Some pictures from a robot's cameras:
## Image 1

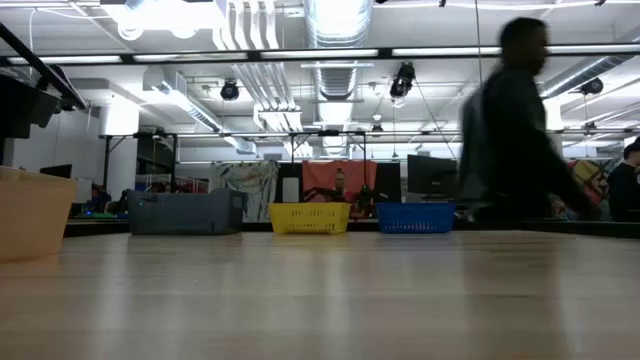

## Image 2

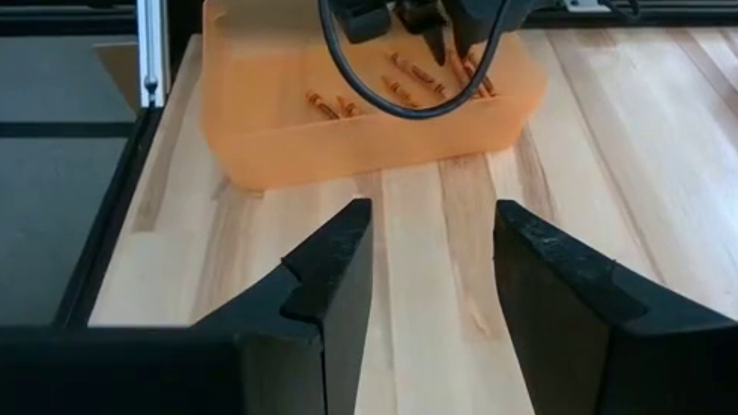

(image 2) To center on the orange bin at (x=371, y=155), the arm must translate left.
